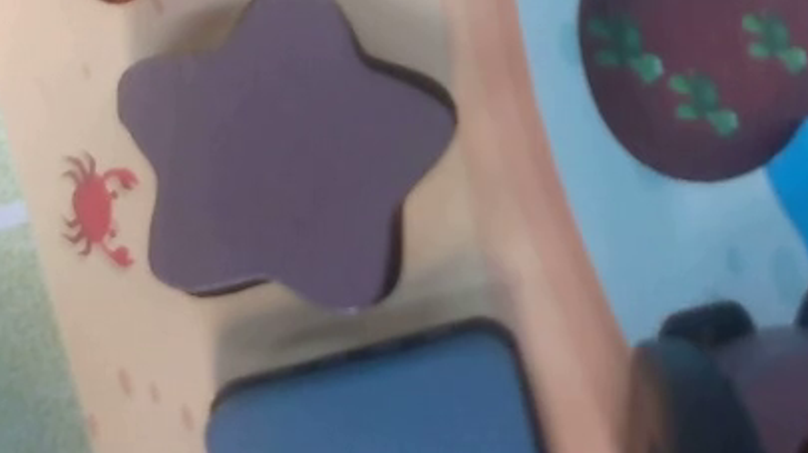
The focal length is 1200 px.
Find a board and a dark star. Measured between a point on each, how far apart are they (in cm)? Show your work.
Board: pixel (521, 88), depth ≈ 12.9 cm
Dark star: pixel (278, 154), depth ≈ 12.3 cm
Difference across the image ≈ 2.7 cm
Depth difference = 12.9 - 12.3 = 0.6 cm
Straight-line distance = √(difference across the image² + depth difference²) = √(2.7² + 0.6²) = 2.8 cm
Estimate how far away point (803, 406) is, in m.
0.115
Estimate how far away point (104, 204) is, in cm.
13.1
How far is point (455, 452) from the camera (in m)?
0.125
